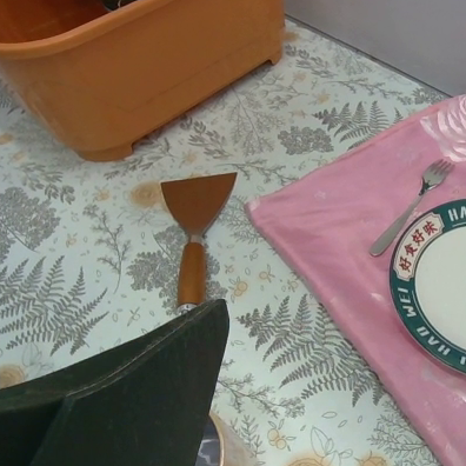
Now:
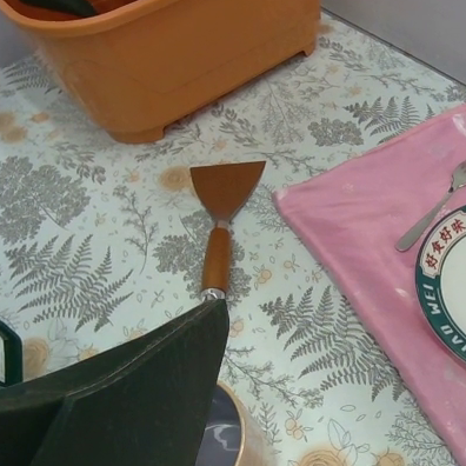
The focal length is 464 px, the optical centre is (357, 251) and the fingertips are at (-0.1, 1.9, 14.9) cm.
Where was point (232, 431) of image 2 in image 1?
[214, 445]
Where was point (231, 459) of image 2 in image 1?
out of view
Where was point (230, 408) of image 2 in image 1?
[209, 424]
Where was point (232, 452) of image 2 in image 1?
out of view
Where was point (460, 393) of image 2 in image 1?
[439, 393]
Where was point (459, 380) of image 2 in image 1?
[437, 380]
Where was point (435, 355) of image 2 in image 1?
[413, 357]
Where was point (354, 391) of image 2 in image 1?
[335, 397]
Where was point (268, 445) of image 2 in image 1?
[252, 457]
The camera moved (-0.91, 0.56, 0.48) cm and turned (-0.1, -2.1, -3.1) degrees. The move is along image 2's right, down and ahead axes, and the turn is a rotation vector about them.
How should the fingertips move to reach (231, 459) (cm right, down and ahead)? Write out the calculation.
Match in image 1: out of view, so can't triangulate
Estimated depth ~ 26.2 cm
Right of the camera ~ -7.2 cm
Down from the camera ~ 11.9 cm
From the fingertips = (right, down, depth) - fingertips = (-7.2, 11.9, 26.2) - (-0.1, 1.9, 14.9) = (-7.1, 10.0, 11.3) cm
Would closing now pinch that exact spot? no
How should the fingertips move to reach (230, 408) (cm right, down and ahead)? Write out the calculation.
Match in image 1: (209, 424)
Lens distortion: small, but there's too little parallax to triangulate reliably
Estimated depth ~ 27.8 cm
Right of the camera = (x - centre x) * depth / focal length = (230 - 357) * 27.8 / 464 = -7.6 cm
Down from the camera = (y - centre y) * depth / focal length = (408 - 251) * 27.8 / 464 = 9.4 cm
From the fingertips = (right, down, depth) - fingertips = (-7.6, 9.4, 27.8) - (-0.1, 1.9, 14.9) = (-7.5, 7.5, 12.9) cm
Would closing now pinch that exact spot? no
